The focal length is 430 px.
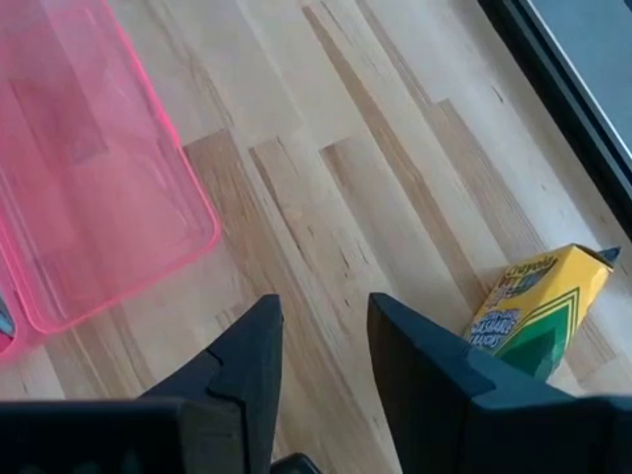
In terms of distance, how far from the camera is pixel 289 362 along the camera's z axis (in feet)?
0.938

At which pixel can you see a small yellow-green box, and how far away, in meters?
[539, 310], 0.239 meters

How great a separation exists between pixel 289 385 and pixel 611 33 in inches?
49.08

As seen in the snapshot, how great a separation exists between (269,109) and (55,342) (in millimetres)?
219

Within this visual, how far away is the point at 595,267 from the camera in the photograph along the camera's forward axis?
0.814 feet

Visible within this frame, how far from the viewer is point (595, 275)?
0.811 feet

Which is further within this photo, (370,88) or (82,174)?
(370,88)

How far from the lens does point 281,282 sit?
11.62 inches

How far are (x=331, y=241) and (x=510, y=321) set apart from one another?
0.406ft

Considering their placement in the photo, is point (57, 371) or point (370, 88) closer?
point (57, 371)

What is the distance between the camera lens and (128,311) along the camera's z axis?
274mm

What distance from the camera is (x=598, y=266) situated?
0.248 metres

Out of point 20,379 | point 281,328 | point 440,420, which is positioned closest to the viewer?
point 440,420

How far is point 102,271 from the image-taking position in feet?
0.907

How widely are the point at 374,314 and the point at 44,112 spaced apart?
0.303m

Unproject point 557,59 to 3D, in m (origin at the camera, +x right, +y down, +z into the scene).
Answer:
(0.191, -0.140, 0.349)

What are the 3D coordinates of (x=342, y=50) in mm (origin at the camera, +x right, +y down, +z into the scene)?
(21, -148, 339)

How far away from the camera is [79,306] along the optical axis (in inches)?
10.62
